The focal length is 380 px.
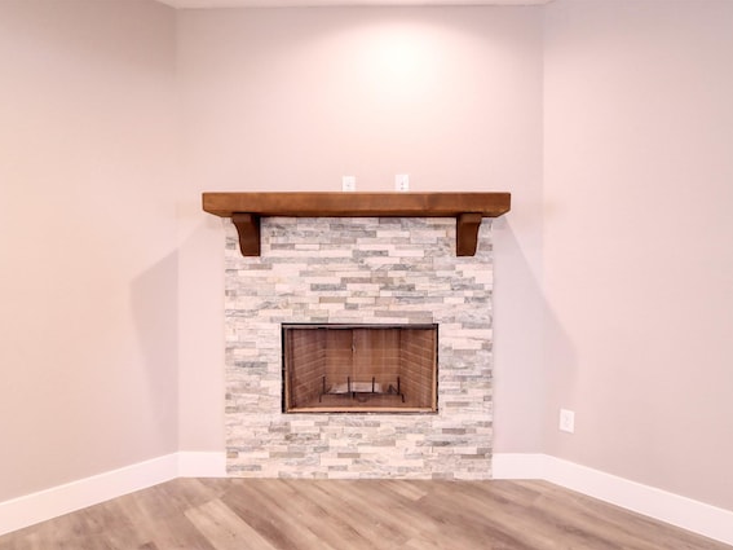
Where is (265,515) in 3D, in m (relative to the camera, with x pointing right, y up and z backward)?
(-0.45, -1.08, -1.73)

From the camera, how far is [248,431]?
2058mm

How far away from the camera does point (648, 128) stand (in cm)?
170

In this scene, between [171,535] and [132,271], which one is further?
[132,271]

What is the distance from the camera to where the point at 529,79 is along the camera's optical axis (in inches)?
78.5

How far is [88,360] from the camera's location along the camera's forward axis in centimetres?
189

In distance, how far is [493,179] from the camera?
2.01 meters

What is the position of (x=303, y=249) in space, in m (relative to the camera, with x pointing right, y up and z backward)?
(-0.33, 0.14, -2.04)

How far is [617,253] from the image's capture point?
179 centimetres

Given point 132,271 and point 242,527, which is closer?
point 242,527

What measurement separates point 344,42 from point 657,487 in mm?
2644

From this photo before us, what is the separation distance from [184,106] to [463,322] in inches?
74.6

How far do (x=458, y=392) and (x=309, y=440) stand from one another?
2.71 feet

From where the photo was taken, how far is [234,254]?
2.07m

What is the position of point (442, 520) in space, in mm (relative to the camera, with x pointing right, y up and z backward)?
(336, -1074, -1662)

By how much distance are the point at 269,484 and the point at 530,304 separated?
165cm

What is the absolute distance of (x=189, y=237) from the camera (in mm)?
2103

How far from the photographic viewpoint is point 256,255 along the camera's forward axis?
204cm

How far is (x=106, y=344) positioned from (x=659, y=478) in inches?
105

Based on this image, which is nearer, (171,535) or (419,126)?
(171,535)

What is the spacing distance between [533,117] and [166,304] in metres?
2.19
